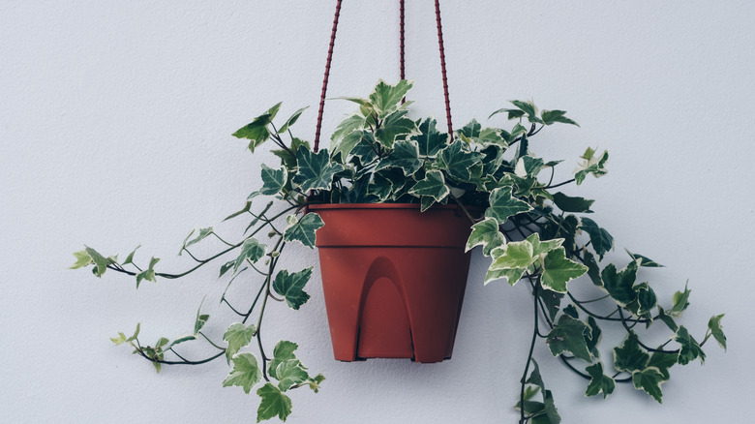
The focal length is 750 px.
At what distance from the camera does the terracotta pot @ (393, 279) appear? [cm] 70.4 cm
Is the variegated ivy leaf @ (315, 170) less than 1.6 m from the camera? yes
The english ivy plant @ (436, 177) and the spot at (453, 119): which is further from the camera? the spot at (453, 119)
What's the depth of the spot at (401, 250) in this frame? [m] 0.694 m
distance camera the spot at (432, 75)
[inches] 32.5 in
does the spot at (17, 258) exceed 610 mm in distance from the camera yes
